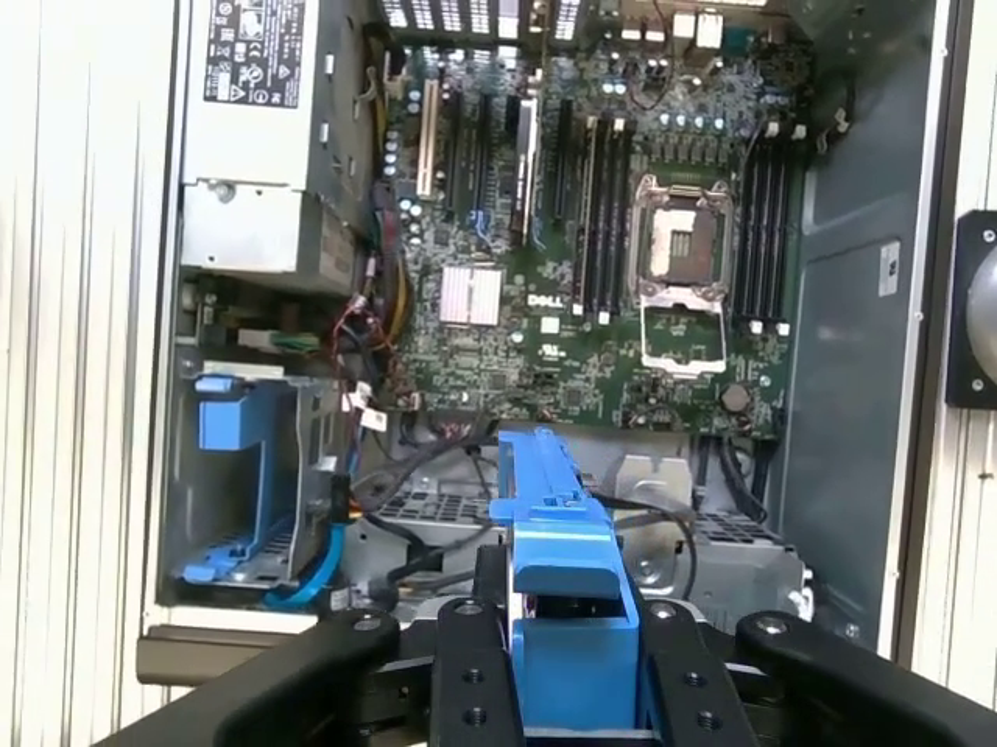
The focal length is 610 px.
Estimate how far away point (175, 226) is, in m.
0.316
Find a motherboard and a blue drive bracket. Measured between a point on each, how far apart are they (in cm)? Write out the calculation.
Motherboard: at (597, 198), depth ≈ 46.2 cm
Blue drive bracket: at (577, 683), depth ≈ 9.9 cm
Gap in the image plane ≈ 19.5 cm
Depth gap = 46.2 - 9.9 = 36.3 cm
Total distance = √(gap in the image plane² + depth gap²) = √(19.5² + 36.3²) = 41.2 cm
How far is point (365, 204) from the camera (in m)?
0.445
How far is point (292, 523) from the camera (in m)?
0.407
